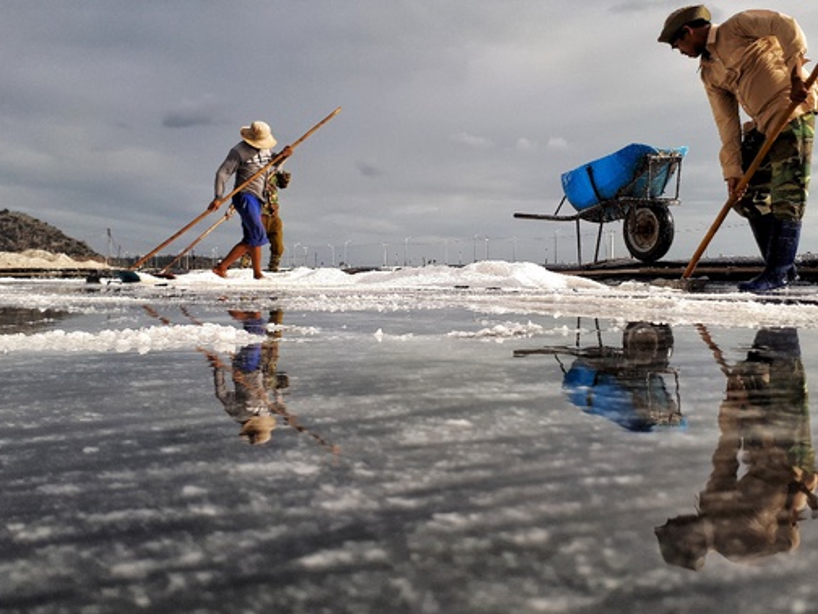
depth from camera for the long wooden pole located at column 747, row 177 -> 462.0 centimeters
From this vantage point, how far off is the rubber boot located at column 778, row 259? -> 454.4 centimeters
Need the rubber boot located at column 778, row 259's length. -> 41.3 centimeters
